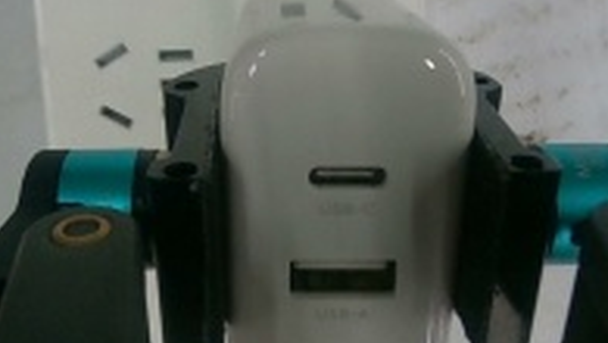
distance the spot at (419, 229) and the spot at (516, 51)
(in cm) approx 10.9 cm
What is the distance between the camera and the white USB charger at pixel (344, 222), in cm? I'd say 9.1 cm.
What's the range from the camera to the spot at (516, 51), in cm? The camera is 18.4 cm from the spot at (516, 51).
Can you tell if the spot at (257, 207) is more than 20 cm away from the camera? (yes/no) no
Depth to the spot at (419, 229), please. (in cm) About 9.2 cm from the camera.
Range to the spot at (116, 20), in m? Maybe 0.146 m.
